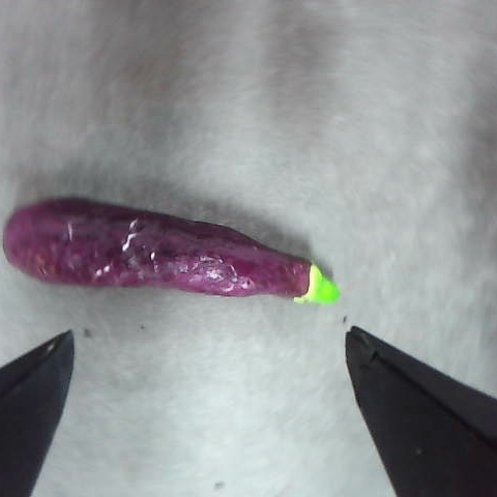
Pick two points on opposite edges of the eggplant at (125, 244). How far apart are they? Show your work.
Real size ≈ 14.7 cm
Endpoints: (3, 235), (304, 258)
Size in the image = √((304 − 3)² + (258 − 235)²) = 302 px
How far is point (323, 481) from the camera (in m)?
0.296
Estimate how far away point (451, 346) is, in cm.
29.9
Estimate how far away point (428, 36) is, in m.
0.262
